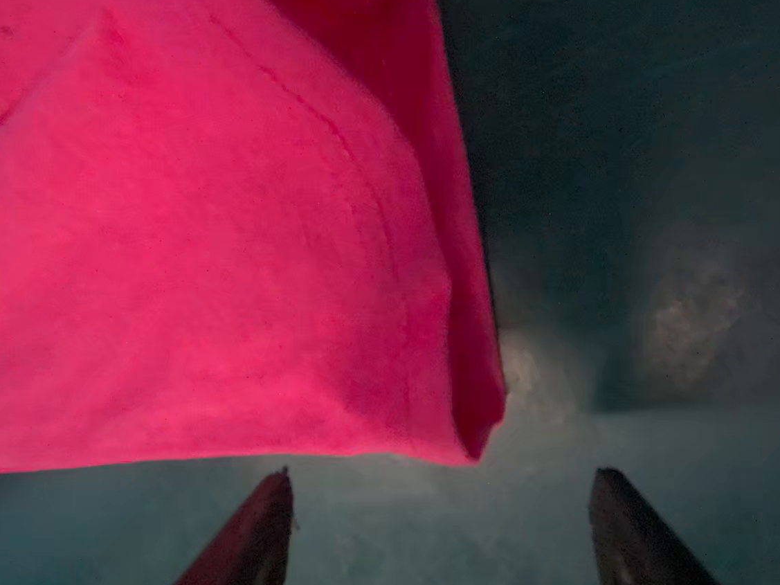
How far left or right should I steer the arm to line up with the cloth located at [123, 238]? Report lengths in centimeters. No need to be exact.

7 centimeters to the left, approximately.

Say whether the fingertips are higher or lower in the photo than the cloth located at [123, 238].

The fingertips are lower in the photo.

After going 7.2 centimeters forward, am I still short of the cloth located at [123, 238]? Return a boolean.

false

